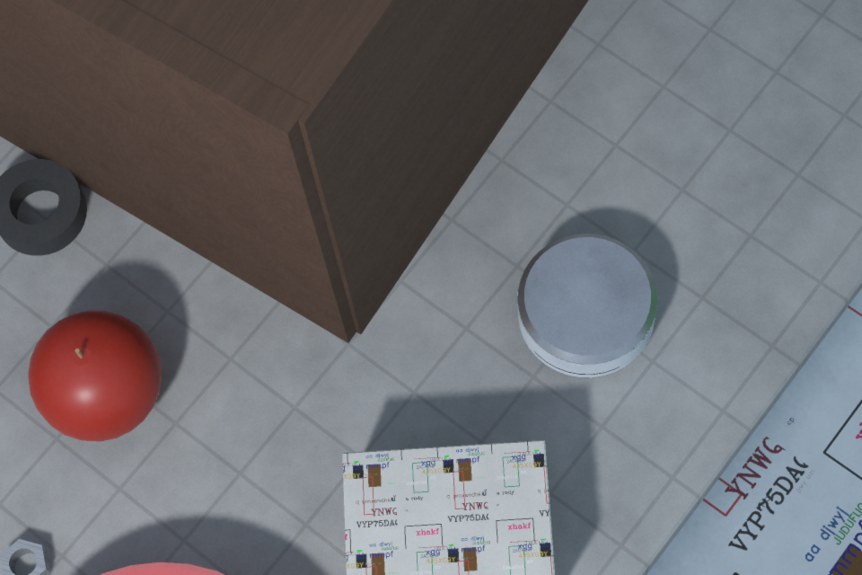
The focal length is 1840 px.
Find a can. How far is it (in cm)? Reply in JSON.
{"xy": [586, 305], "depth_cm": 111.3}
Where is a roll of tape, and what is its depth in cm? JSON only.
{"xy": [54, 226], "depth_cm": 116.8}
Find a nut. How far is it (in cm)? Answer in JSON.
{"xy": [22, 550], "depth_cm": 110.4}
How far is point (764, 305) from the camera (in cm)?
114.4
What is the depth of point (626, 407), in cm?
112.5
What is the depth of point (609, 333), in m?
1.106
